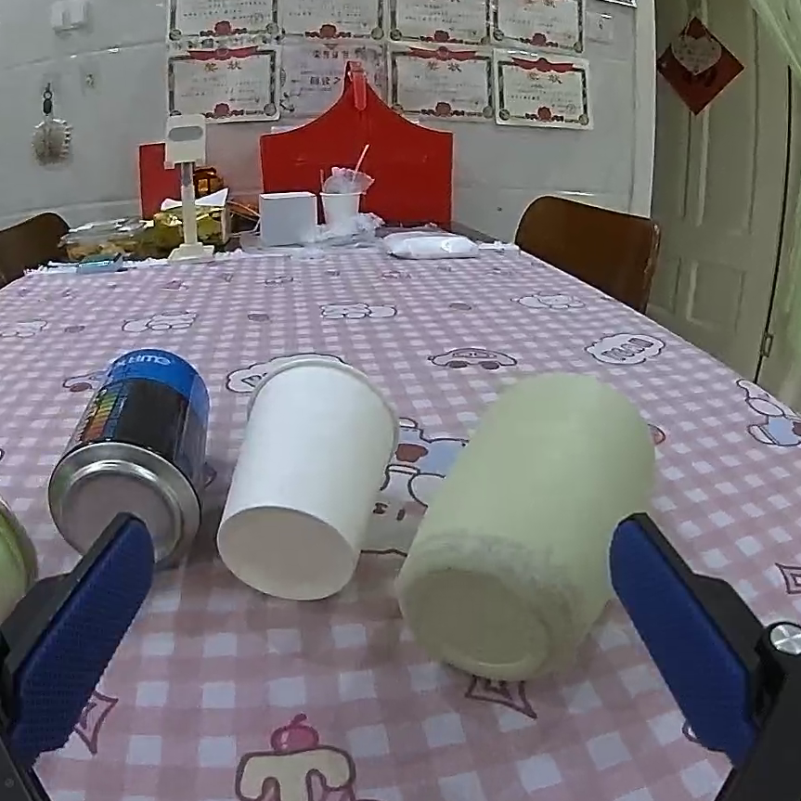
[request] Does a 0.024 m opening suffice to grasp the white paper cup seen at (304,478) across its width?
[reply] no
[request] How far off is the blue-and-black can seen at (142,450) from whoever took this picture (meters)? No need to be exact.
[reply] 0.20 m
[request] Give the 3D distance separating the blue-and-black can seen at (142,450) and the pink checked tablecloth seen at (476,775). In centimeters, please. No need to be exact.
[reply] 16 cm
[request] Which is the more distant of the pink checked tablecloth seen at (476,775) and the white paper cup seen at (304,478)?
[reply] the white paper cup
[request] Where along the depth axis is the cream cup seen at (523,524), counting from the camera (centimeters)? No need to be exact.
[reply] 16 cm
